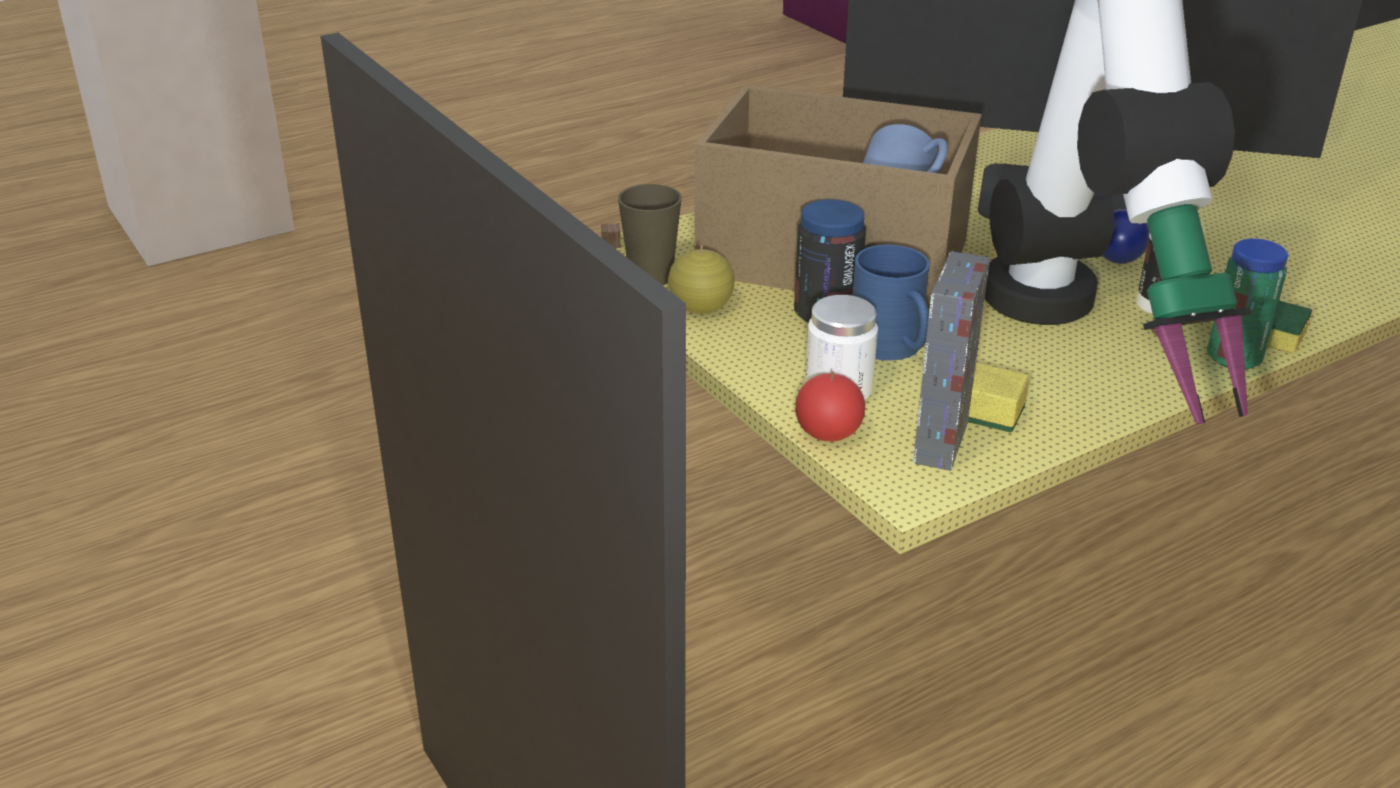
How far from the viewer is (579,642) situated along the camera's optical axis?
4.411 feet

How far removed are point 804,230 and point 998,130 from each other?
666 millimetres

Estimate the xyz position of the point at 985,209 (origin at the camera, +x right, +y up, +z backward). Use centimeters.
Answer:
(37.6, 24.3, -184.2)

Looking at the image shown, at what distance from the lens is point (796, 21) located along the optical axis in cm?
487.2

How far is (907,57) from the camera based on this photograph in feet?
5.999

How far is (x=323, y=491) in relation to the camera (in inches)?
101.99

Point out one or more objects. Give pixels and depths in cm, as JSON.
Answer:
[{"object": "cube", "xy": [611, 234], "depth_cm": 175.2}, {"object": "ball", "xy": [1126, 239], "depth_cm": 169.3}]

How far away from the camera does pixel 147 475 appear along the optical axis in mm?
2629

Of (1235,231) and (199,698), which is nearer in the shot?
(1235,231)

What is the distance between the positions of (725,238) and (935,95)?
39.4cm

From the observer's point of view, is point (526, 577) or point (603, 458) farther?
point (526, 577)

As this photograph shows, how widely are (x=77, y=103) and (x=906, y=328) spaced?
3.479 metres

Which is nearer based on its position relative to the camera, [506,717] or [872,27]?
[506,717]

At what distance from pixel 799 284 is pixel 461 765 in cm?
82.2

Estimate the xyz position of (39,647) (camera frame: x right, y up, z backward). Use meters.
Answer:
(-1.057, -0.406, -2.240)

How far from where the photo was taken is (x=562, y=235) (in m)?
1.099

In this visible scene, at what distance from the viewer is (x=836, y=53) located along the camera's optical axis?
460.1 cm

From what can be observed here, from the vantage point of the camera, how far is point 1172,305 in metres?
1.268
